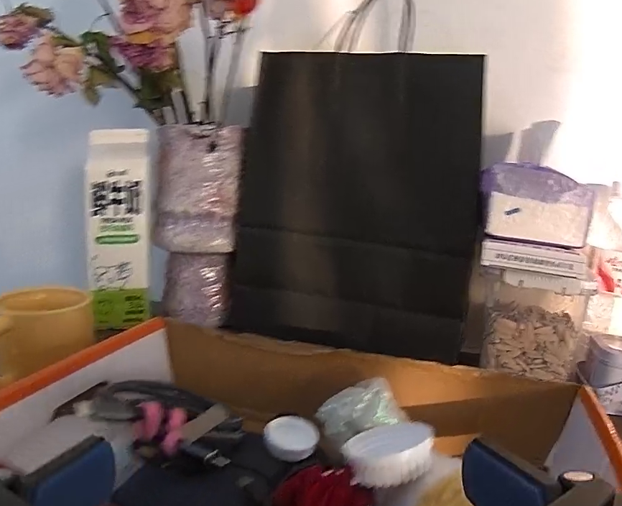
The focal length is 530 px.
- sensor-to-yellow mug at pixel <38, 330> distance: 39 cm
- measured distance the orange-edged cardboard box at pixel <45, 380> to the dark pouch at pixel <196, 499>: 13 cm
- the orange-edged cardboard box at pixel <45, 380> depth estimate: 28 cm
